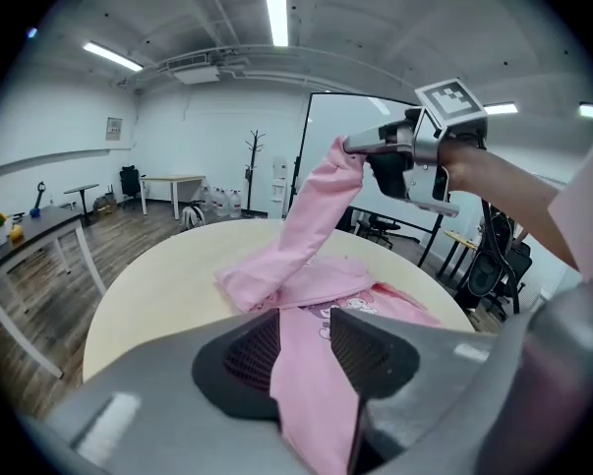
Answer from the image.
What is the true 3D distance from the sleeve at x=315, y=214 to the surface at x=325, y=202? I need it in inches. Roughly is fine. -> Close to 1 in.
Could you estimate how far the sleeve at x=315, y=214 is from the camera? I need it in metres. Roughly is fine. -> It's about 0.24 m away.
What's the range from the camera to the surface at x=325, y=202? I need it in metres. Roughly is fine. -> Around 0.24 m.
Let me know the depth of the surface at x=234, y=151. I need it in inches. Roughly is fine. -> Depth: 106 in.
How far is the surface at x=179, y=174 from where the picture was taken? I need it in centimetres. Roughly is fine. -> Depth: 280 cm.
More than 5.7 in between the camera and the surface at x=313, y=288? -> Yes.
